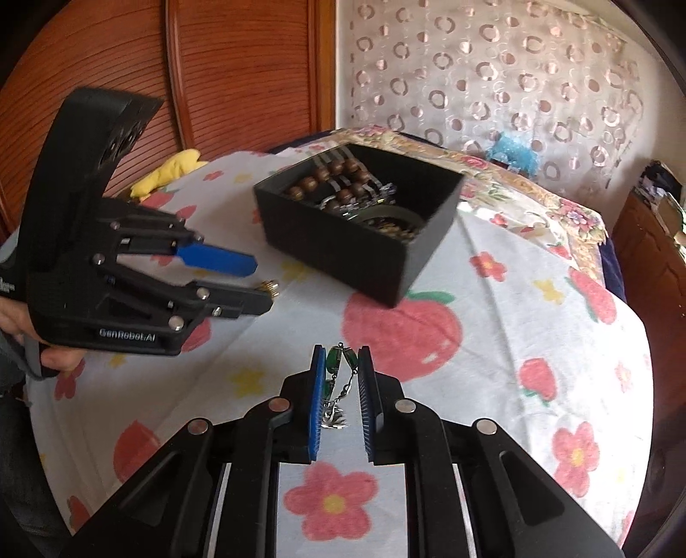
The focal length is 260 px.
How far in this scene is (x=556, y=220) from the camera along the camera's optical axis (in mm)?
788

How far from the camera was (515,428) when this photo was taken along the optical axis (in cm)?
11.4

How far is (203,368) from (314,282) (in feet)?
0.33

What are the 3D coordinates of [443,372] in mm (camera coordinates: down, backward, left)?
(49, -143, -60)

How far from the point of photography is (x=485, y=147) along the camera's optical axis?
1.52m

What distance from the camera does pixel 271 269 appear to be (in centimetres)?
20.2

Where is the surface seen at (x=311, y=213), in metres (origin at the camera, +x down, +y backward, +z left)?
(-0.048, -0.161, 0.019)

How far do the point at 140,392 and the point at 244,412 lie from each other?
0.08 metres

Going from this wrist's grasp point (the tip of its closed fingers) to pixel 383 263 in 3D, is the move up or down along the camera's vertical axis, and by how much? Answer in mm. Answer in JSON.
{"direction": "up", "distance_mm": 52}

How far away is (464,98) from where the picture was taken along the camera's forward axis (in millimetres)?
1350

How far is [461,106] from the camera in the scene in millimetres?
1399

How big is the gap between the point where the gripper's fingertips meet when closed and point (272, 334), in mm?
57

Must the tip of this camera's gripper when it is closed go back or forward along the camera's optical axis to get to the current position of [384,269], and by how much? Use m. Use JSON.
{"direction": "forward", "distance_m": 0.025}

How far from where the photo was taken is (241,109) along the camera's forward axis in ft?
2.64

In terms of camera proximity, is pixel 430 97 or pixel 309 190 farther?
pixel 430 97

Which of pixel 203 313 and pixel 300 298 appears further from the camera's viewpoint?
pixel 300 298

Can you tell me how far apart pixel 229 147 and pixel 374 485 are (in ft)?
3.59

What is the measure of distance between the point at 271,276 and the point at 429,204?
15.2 cm

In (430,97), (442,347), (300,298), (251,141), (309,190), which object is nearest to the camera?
(442,347)

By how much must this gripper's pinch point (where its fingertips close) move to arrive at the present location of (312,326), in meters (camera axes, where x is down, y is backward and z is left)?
(-0.013, -0.038, 0.020)

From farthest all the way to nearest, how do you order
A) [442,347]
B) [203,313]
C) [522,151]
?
1. [522,151]
2. [442,347]
3. [203,313]

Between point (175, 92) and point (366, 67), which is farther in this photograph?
point (366, 67)

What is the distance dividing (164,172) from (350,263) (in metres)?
0.61

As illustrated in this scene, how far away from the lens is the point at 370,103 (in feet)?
5.76

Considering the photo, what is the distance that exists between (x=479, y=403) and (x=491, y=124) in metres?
2.01

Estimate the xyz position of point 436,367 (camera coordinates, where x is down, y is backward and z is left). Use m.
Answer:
(0.046, -0.146, -0.056)

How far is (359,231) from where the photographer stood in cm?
14.7
